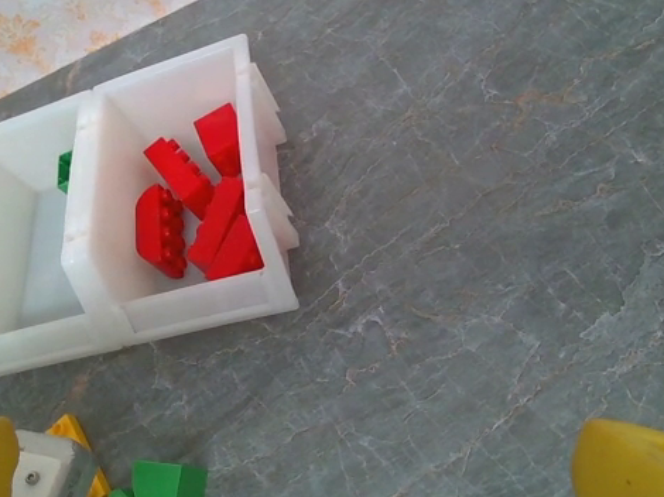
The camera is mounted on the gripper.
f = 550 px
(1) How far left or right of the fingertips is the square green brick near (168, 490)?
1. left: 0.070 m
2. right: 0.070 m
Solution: 1
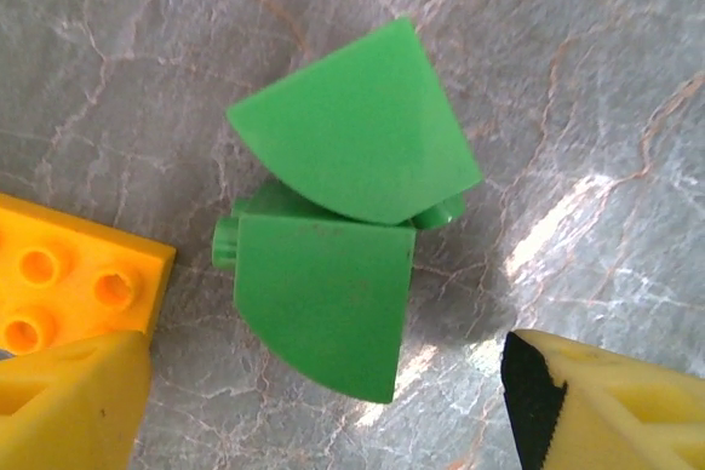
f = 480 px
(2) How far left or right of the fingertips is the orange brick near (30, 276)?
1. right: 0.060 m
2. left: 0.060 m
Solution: 2
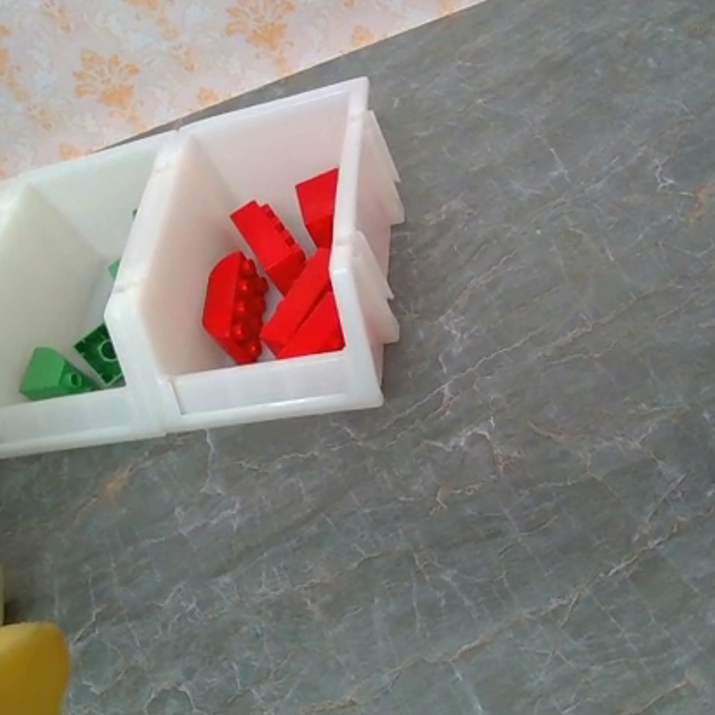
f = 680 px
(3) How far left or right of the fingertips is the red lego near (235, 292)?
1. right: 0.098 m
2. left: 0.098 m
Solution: 2
